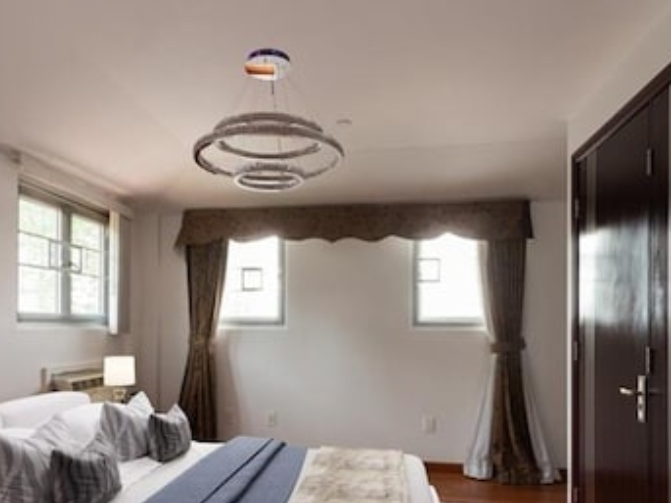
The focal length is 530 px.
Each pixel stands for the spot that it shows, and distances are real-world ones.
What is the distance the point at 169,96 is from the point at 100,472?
7.15 ft

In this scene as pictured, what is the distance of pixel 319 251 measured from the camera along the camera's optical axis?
521 centimetres

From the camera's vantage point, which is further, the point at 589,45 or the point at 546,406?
the point at 546,406

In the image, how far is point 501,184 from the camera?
4.82m

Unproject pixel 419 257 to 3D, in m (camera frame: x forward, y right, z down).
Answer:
(5.18, 0.78, 0.09)

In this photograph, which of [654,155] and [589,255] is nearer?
[654,155]

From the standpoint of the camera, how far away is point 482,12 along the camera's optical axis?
251cm

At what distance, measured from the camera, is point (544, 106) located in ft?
11.8

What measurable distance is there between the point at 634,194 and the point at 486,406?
272 centimetres

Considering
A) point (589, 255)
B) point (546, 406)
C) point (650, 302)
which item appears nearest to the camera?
point (650, 302)

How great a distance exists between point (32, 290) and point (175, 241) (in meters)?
1.79

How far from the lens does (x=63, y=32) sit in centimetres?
253

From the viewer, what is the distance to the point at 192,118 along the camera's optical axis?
141 inches

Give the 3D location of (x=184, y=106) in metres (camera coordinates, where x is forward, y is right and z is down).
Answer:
(3.38, -0.96, -0.89)

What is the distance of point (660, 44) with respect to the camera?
2573 mm

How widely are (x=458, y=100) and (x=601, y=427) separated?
207 cm

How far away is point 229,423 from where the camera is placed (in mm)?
5079

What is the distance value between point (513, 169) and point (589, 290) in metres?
1.68

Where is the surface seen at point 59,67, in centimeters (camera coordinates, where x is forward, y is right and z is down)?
(287, -149, -97)

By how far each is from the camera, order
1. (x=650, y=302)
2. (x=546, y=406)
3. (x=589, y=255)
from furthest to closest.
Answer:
(x=546, y=406), (x=589, y=255), (x=650, y=302)

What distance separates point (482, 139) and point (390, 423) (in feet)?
8.59

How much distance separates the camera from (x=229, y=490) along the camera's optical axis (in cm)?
230

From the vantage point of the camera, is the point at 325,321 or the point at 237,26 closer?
the point at 237,26
